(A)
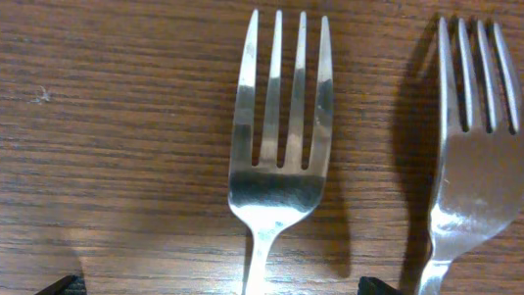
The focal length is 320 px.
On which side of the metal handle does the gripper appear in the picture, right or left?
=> Left.
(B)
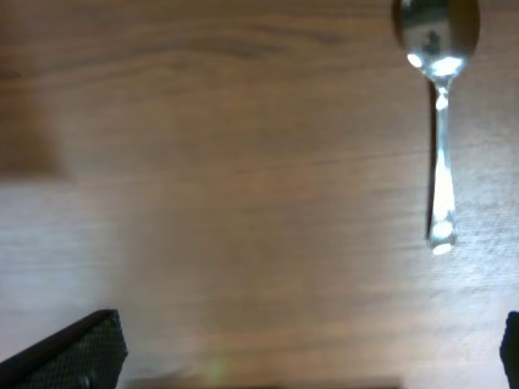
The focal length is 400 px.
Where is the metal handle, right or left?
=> Right.
